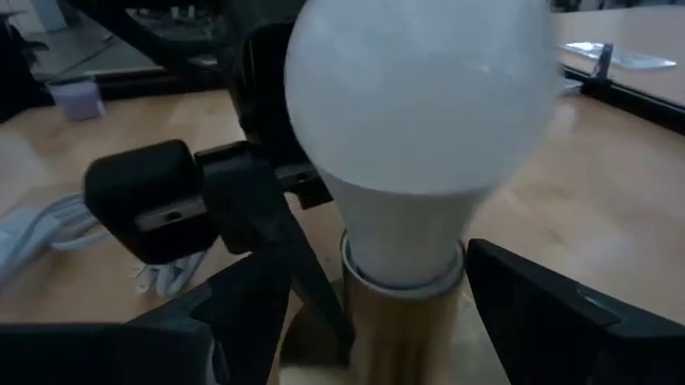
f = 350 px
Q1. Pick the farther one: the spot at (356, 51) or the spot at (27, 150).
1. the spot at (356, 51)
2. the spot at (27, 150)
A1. 2. the spot at (27, 150)

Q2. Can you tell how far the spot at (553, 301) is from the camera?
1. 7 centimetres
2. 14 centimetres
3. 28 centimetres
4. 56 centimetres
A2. 1. 7 centimetres

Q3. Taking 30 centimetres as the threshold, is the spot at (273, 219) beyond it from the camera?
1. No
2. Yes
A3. 1. No

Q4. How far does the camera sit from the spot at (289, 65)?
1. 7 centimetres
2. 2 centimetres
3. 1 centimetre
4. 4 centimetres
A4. 1. 7 centimetres

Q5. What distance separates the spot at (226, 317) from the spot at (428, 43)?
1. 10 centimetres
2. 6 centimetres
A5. 2. 6 centimetres

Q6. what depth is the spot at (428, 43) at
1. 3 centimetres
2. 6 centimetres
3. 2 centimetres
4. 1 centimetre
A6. 2. 6 centimetres

